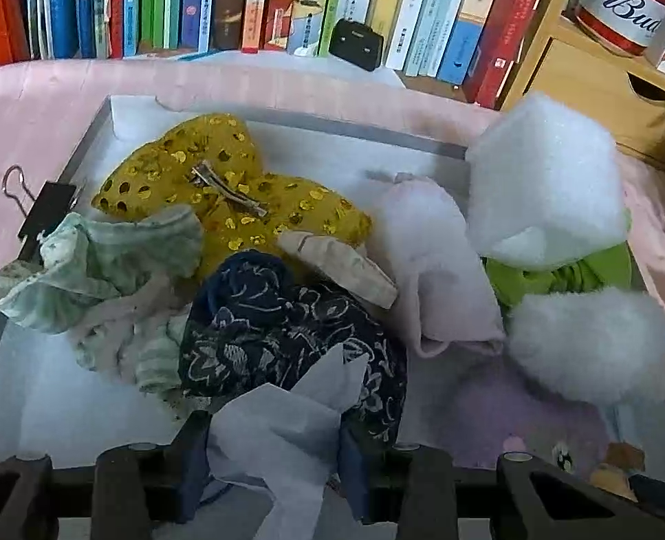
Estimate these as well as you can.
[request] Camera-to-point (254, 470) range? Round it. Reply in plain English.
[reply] The camera sees point (254, 470) at a depth of 13 centimetres.
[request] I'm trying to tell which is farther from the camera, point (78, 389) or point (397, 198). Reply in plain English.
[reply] Depth comparison of point (78, 389) and point (397, 198): the farther is point (397, 198).
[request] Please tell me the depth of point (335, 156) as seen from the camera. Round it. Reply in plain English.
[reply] The image puts point (335, 156) at a depth of 28 centimetres.
